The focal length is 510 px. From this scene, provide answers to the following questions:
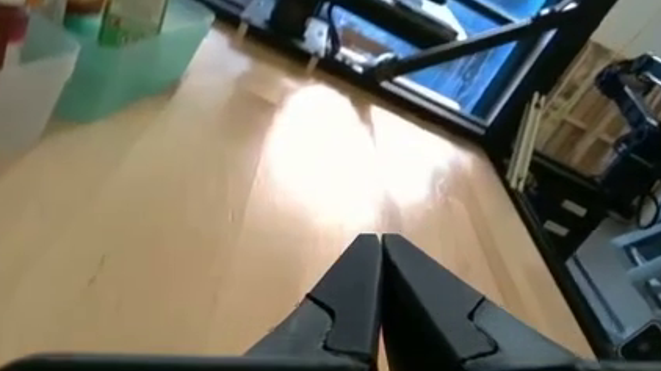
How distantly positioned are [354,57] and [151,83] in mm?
414

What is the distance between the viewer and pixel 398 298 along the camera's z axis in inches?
3.27

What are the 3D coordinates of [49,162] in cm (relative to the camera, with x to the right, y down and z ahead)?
(-17.7, -1.5, 31.6)

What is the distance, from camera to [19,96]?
27.8 cm

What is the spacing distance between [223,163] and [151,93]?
0.331 feet

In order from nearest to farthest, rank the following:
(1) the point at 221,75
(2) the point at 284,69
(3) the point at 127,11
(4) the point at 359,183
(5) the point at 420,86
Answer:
(3) the point at 127,11
(4) the point at 359,183
(1) the point at 221,75
(2) the point at 284,69
(5) the point at 420,86

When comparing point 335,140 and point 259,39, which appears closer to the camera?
point 335,140

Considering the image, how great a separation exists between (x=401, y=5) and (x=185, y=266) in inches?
39.51

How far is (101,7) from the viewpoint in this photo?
0.47 metres

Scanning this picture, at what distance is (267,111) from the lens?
0.53 metres

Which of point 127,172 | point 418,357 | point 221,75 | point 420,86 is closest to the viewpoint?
point 418,357

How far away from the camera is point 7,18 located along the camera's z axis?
279mm

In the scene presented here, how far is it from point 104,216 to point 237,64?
332 millimetres

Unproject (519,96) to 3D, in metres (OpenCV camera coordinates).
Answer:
(0.284, -0.135, 0.758)

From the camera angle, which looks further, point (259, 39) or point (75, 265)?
point (259, 39)

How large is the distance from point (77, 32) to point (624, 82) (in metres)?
0.92

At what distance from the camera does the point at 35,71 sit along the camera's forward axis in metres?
0.28

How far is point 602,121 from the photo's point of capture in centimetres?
365.9

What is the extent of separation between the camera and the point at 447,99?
849 millimetres

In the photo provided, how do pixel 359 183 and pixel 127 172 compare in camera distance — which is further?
pixel 359 183

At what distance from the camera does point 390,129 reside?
66.8 centimetres

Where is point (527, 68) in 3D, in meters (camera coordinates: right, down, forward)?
(0.296, -0.177, 0.756)

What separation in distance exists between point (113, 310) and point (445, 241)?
31.5cm
